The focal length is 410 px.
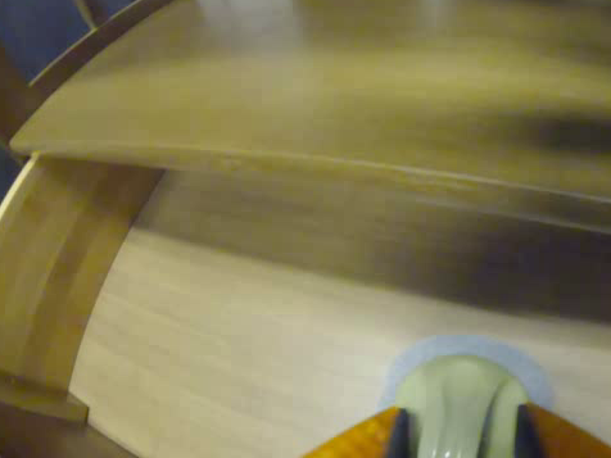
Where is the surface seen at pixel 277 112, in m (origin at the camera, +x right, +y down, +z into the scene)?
(-0.010, -0.039, 0.119)

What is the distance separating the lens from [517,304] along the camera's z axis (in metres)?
0.17

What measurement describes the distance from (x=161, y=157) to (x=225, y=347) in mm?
120

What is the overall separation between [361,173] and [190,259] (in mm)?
176

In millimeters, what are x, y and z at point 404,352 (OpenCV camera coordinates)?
(41, 63, 172)

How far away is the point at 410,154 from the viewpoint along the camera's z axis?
92 millimetres

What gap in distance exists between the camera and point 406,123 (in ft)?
0.32

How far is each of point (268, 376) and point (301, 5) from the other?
0.20 m

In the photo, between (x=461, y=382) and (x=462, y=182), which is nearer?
(x=462, y=182)

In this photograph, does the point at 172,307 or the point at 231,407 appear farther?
the point at 172,307

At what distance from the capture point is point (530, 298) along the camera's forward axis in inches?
6.46

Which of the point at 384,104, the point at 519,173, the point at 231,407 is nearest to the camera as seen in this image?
the point at 519,173

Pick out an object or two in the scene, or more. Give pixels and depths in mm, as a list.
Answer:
- open wooden drawer (239,358): 200 mm
- wooden countertop (406,76): 111 mm

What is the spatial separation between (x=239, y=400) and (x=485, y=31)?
0.21 metres

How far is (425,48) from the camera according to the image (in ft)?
0.39

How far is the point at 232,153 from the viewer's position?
115 mm

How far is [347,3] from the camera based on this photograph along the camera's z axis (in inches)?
6.31

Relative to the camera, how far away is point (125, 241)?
11.03 inches
